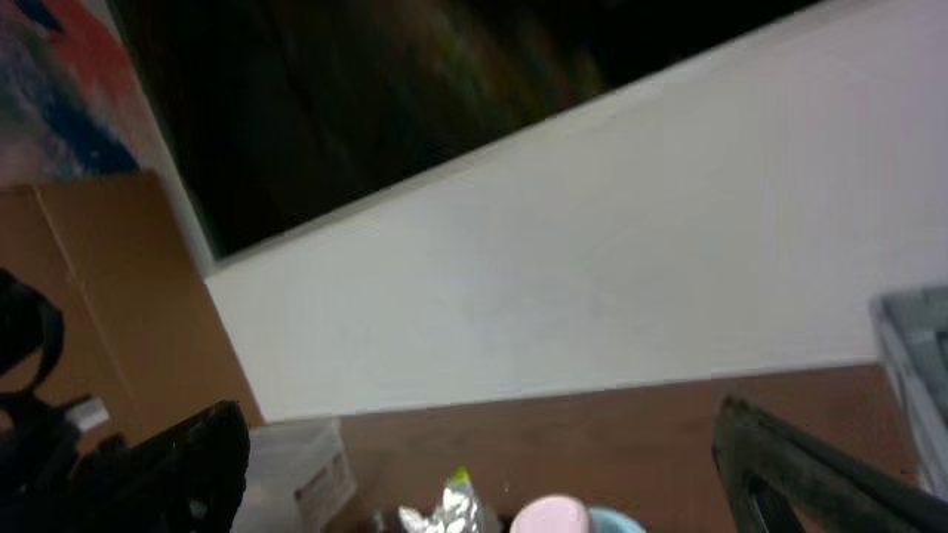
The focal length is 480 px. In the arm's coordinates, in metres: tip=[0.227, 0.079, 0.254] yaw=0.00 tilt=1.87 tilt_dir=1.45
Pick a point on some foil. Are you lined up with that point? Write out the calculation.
Foil: pixel (443, 511)
Going straight down, the gripper lands: below the picture
Offset right in the picture ≈ -0.107 m
Offset up in the picture ≈ 0.315 m
Picture right, in the arm's axes = (cos(yaw), sin(yaw)) = (cos(0.00), sin(0.00)) = (1.000, 0.000)
Picture up, in the arm's axes = (-sin(yaw), cos(yaw)) = (0.000, 1.000)
Move = offset right × picture right + offset up × picture up = -0.107 × (1.000, 0.000) + 0.315 × (0.000, 1.000) = (-0.107, 0.315) m
Goal = tip + move = (0.227, 0.079) + (-0.107, 0.315) = (0.120, 0.394) m
Distance to move = √((-0.107)² + 0.315²) = 0.333 m
Lined up (within 0.02 m)? 0.333 ≥ 0.02, so no
